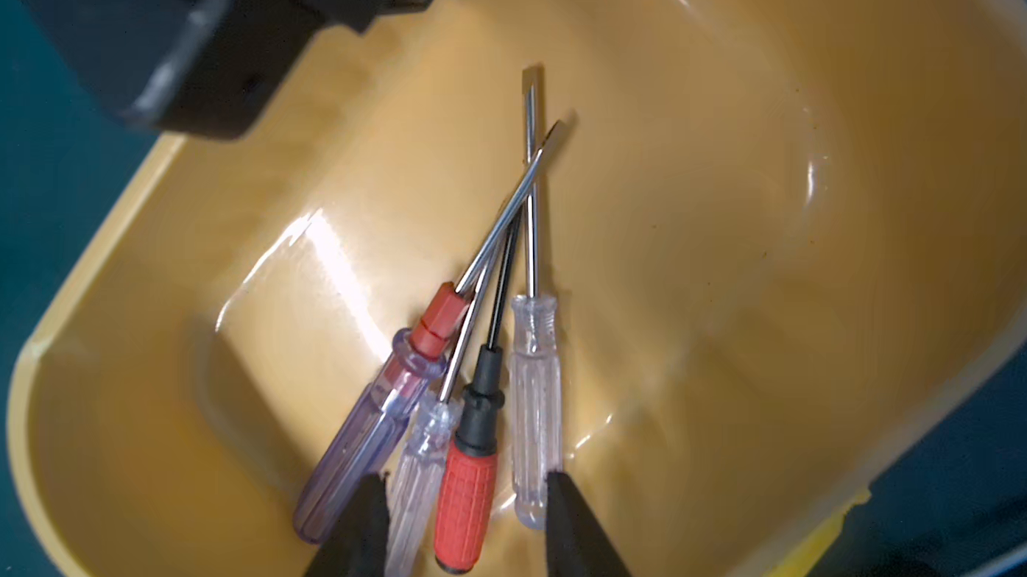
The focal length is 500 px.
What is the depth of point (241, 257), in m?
0.18
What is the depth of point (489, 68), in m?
0.17
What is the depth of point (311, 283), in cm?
18.4
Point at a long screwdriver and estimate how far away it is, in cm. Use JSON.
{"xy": [373, 426], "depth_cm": 17.5}
